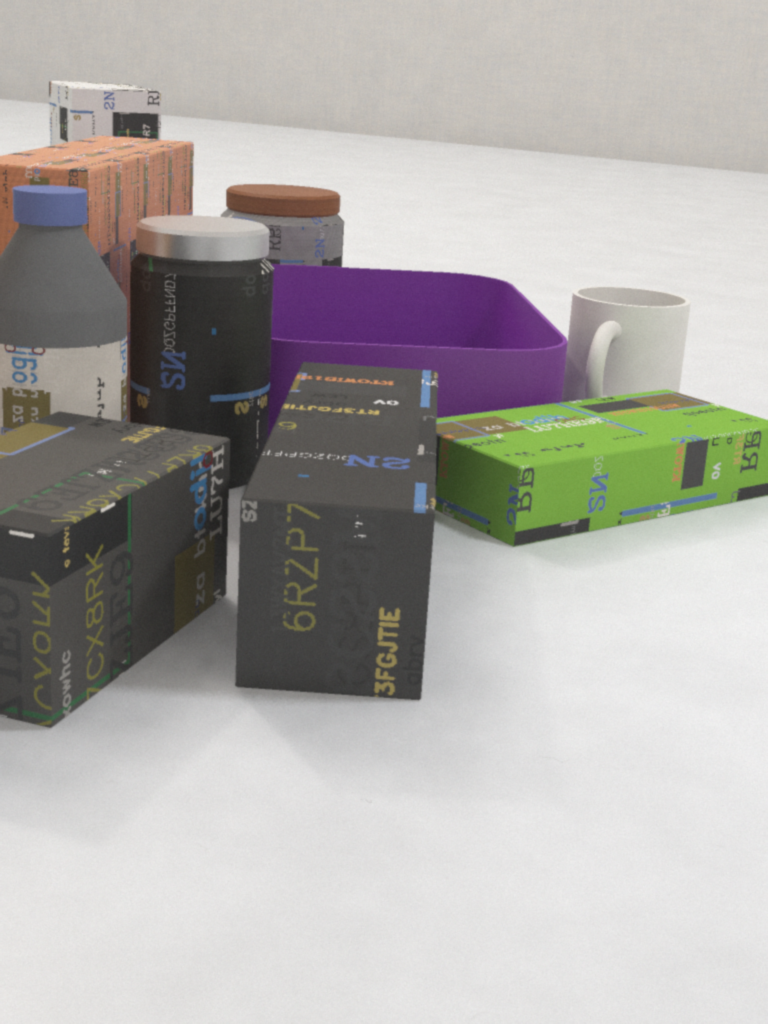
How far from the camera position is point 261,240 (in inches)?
26.32

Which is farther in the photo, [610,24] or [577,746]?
[610,24]

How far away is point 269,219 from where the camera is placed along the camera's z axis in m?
0.983

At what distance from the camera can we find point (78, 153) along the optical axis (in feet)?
2.352

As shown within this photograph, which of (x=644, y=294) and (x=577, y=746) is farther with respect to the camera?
(x=644, y=294)

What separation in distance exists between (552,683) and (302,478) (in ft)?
0.381

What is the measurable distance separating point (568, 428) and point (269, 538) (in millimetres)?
269

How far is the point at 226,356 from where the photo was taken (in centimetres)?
66.8

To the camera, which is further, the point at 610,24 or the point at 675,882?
the point at 610,24

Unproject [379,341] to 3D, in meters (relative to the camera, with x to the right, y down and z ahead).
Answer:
(-0.003, -0.121, 0.999)

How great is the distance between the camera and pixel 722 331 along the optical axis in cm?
119.2

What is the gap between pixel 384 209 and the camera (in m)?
1.917

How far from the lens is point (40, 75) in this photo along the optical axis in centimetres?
390.2

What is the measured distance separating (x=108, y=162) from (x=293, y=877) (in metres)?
0.417

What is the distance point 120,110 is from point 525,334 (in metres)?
0.323

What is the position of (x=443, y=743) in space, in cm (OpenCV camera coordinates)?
(1.9, 7.5, 45.6)

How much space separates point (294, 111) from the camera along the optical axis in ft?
11.574
